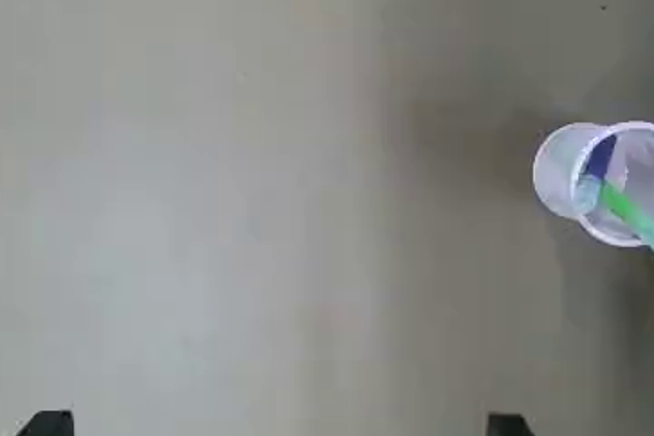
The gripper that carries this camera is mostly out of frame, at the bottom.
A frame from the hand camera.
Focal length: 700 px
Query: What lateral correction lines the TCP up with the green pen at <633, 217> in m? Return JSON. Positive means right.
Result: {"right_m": 0.223}
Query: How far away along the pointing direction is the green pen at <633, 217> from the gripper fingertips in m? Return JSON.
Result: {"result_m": 0.345}
